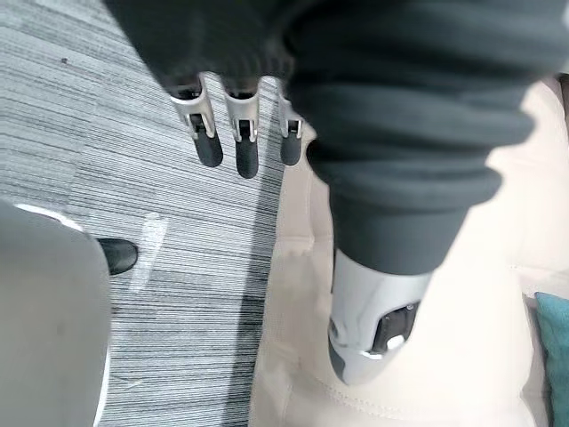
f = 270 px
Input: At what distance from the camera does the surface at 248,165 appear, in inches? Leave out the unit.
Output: 6.9
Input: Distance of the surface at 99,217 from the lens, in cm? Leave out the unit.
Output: 49.5
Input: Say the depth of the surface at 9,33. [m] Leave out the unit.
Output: 0.463
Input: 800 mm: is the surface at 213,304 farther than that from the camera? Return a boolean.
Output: False
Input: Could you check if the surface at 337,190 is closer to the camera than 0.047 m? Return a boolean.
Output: False
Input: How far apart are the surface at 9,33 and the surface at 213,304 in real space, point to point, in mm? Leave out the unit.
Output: 620
